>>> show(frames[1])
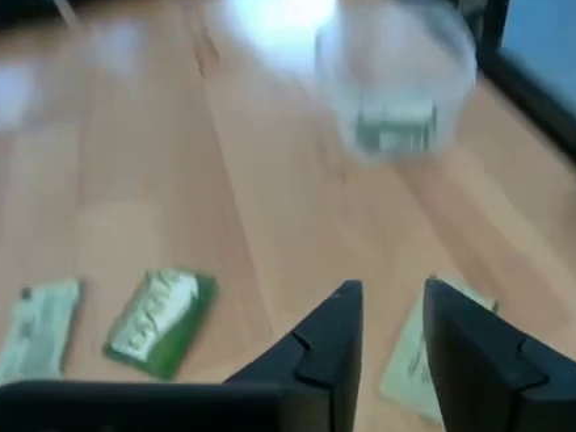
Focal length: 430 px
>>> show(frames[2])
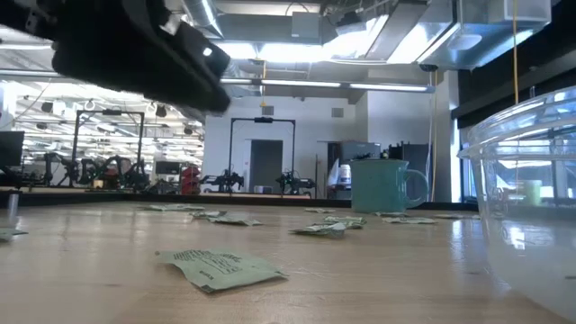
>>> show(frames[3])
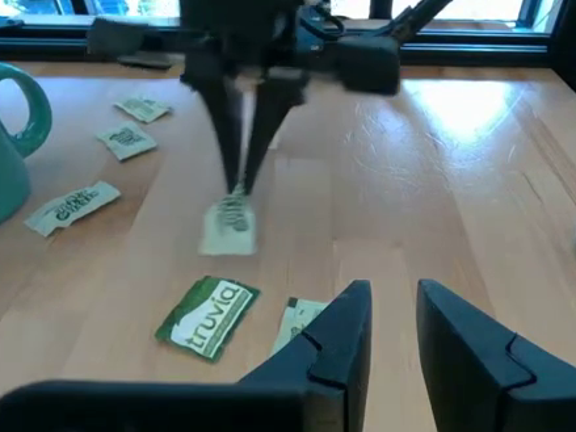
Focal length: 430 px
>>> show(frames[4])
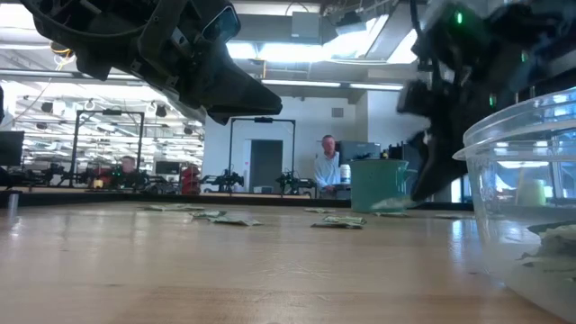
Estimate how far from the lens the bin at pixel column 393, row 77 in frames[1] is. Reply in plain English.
The bin at pixel column 393, row 77 in frames[1] has a depth from the camera of 26.6 cm.
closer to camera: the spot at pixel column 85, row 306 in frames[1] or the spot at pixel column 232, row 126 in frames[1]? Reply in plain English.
Between the spot at pixel column 85, row 306 in frames[1] and the spot at pixel column 232, row 126 in frames[1], the one more in the foreground is the spot at pixel column 85, row 306 in frames[1].
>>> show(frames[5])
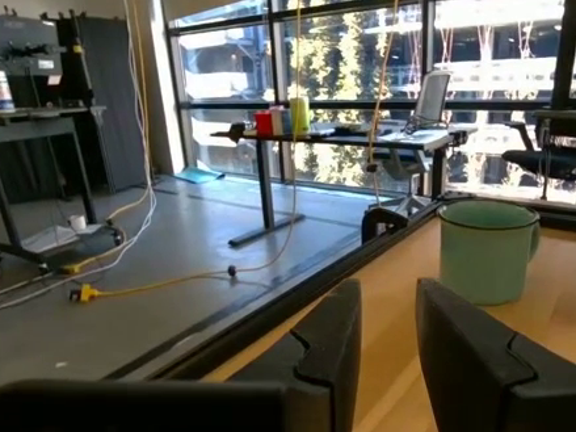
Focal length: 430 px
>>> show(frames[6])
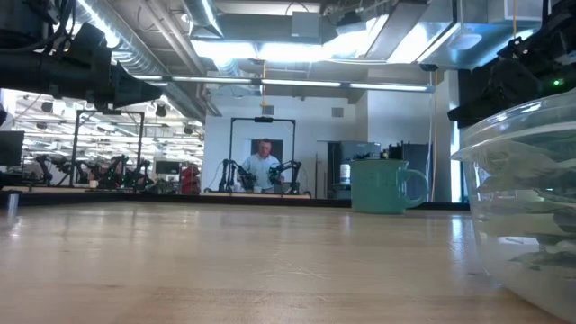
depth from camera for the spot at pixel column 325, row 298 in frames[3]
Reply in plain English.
Relative to the camera, the spot at pixel column 325, row 298 in frames[3] sits at a depth of 25.0 cm.
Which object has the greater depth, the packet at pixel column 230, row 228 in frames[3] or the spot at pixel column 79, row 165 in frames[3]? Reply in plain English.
Of the packet at pixel column 230, row 228 in frames[3] and the spot at pixel column 79, row 165 in frames[3], the one with the larger depth is the spot at pixel column 79, row 165 in frames[3].
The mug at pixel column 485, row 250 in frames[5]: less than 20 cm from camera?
no
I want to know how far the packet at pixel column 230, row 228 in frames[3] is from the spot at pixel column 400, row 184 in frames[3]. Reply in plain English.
A straight line from the packet at pixel column 230, row 228 in frames[3] to the spot at pixel column 400, row 184 in frames[3] would be 13.7 cm long.
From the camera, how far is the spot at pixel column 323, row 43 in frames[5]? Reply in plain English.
The depth at the spot at pixel column 323, row 43 in frames[5] is 327.3 cm.
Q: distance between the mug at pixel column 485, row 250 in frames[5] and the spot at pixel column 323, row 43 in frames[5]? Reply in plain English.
The 3D distance between the mug at pixel column 485, row 250 in frames[5] and the spot at pixel column 323, row 43 in frames[5] comes to 315.7 cm.
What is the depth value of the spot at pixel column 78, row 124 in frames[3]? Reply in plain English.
Seen from the camera, the spot at pixel column 78, row 124 in frames[3] lies at a depth of 42.6 cm.
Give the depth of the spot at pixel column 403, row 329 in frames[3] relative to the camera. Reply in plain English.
The camera sees the spot at pixel column 403, row 329 in frames[3] at a depth of 22.9 cm.
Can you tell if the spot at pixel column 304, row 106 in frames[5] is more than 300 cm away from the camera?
no
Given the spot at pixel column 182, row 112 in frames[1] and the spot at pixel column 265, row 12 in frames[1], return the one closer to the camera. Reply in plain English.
Looking at the spot at pixel column 182, row 112 in frames[1] and the spot at pixel column 265, row 12 in frames[1], what sits nearer the lens is the spot at pixel column 182, row 112 in frames[1].
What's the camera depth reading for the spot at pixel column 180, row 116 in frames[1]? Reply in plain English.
The camera is separated from the spot at pixel column 180, row 116 in frames[1] by 32.2 cm.
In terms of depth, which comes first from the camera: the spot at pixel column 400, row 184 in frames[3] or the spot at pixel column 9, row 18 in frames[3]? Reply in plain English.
Between the spot at pixel column 400, row 184 in frames[3] and the spot at pixel column 9, row 18 in frames[3], the one more in the foreground is the spot at pixel column 400, row 184 in frames[3].
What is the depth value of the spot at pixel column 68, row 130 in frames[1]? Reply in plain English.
The distance from the camera to the spot at pixel column 68, row 130 in frames[1] is 33.3 cm.
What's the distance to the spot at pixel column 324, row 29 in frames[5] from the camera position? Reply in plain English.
Looking through the camera, the spot at pixel column 324, row 29 in frames[5] is about 323.4 cm away.
